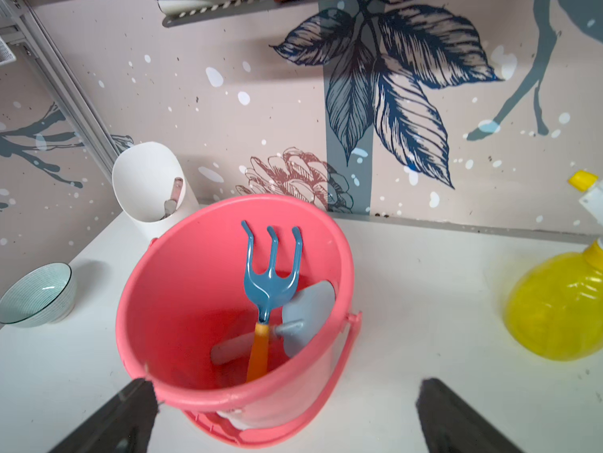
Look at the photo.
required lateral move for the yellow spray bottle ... Right.
